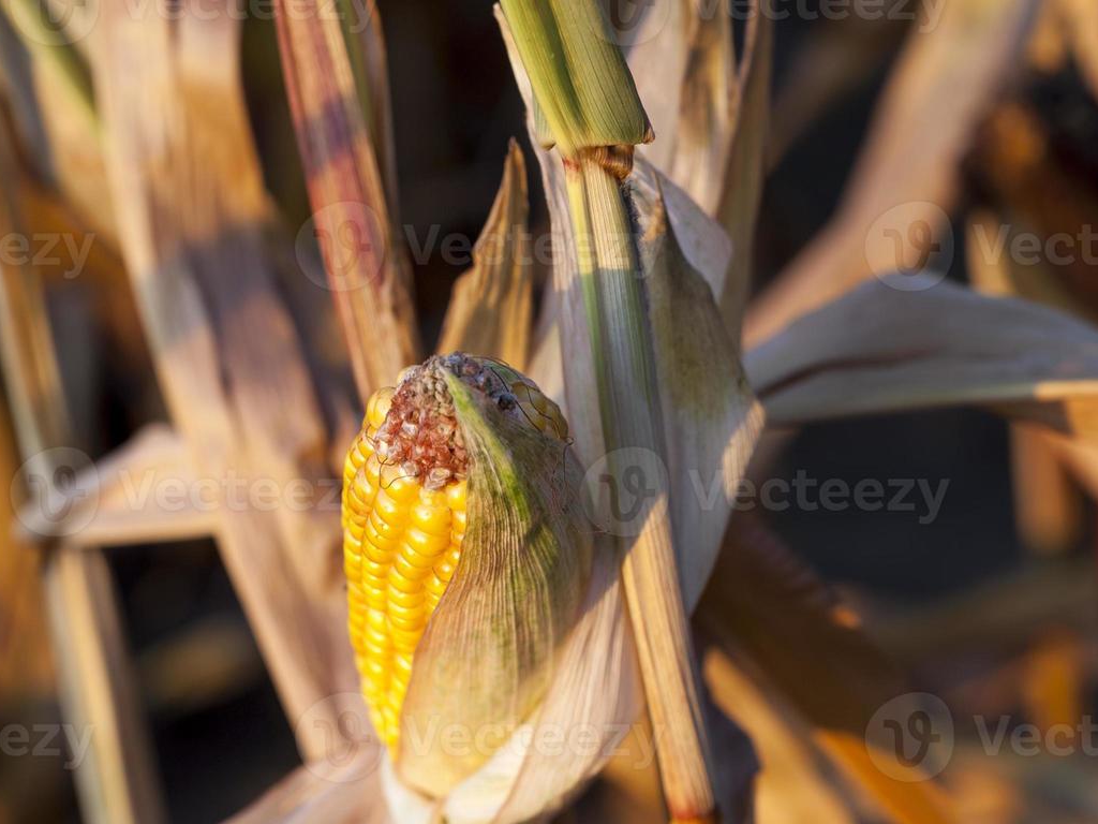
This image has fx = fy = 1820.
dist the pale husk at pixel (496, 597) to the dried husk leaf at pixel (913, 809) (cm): 28.7
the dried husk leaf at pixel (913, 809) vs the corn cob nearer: corn cob
